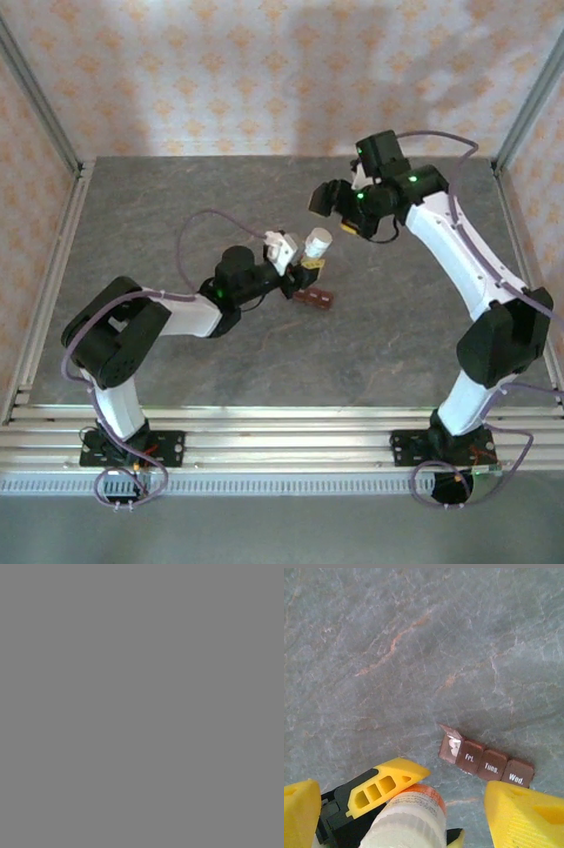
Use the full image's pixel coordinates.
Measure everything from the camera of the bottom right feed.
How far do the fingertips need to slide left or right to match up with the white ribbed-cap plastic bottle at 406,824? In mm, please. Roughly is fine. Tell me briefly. 2 mm to the right, approximately.
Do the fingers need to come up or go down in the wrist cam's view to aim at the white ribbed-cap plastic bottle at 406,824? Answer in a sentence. Head down to aim at the white ribbed-cap plastic bottle at 406,824.
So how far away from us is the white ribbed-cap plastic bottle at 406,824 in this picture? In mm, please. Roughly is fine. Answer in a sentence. It's 106 mm away.
